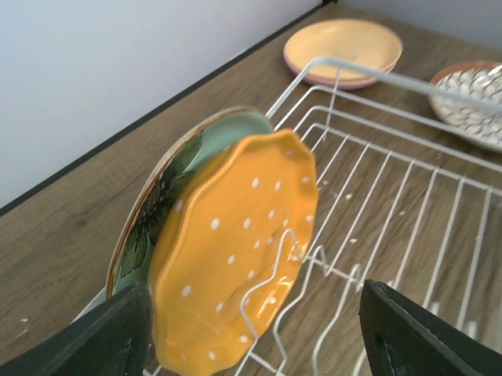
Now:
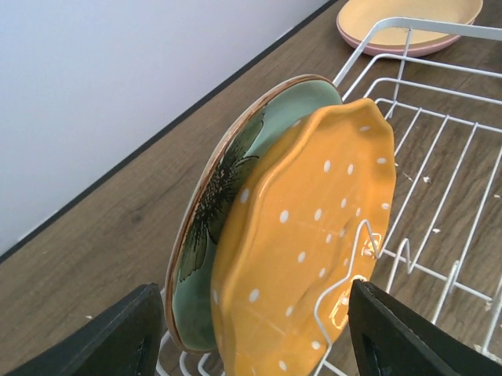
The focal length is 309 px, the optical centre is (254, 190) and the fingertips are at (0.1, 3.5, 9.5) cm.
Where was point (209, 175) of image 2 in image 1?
[149, 186]
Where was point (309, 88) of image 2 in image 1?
[242, 118]
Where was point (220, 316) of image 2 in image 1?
[153, 308]
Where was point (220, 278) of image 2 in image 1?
[154, 275]
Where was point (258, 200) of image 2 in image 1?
[188, 210]
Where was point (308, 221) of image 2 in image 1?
[238, 229]
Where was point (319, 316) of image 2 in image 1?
[247, 313]
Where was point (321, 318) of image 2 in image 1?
[248, 315]
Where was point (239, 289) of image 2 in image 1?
[171, 285]
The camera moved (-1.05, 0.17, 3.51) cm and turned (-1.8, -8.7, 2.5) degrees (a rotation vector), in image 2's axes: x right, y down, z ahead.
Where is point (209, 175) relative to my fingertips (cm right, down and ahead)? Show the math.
Same point in image 1: (149, 186)
Lens distortion: small
Without the rotation = (149, 186) rotated by (1.8, 8.7, -2.5) degrees = (199, 180)
Parallax in x = 199 - 209 = -10 px
Pixels from centre = 199 - 254 = -55 px
Depth = (focal length * move right - pixels from centre * move ahead) / parallax = (309 * (-1.05) - (-55) * 3.51) / (-10) = (-324.45 - (-193.05)) / (-10) = -131.4 / (-10) = 13.1 cm
Right of the camera = (x - centre x) * depth / focal length = (209 - 254) * 13.1 / 309 = -1.9 cm
Down from the camera = (y - centre y) * depth / focal length = (175 - 190) * 13.1 / 309 = -0.6 cm
Offset = (right, down, depth) - fingertips = (-1.9, -0.6, 13.1) - (0.1, 3.5, 9.5) = (-2.0, -4.1, 3.6) cm
If I closed now, would that point be between the fingertips? no
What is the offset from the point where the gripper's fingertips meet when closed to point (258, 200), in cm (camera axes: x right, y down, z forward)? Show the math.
Same point in image 1: (188, 210)
Lens distortion: small
Without the rotation = (188, 210) rotated by (1.8, 8.7, -2.5) degrees = (237, 202)
Parallax in x = 237 - 258 = -21 px
Pixels from centre = 237 - 254 = -17 px
Depth = (focal length * move right - pixels from centre * move ahead) / parallax = (309 * (-1.05) - (-17) * 3.51) / (-21) = (-324.45 - (-59.67)) / (-21) = -264.78 / (-21) = 12.6 cm
Right of the camera = (x - centre x) * depth / focal length = (258 - 254) * 12.6 / 309 = 0.2 cm
Down from the camera = (y - centre y) * depth / focal length = (200 - 190) * 12.6 / 309 = 0.4 cm
Offset = (right, down, depth) - fingertips = (0.2, 0.4, 12.6) - (0.1, 3.5, 9.5) = (0.1, -3.1, 3.1) cm
If I closed now, would that point be between the fingertips? no
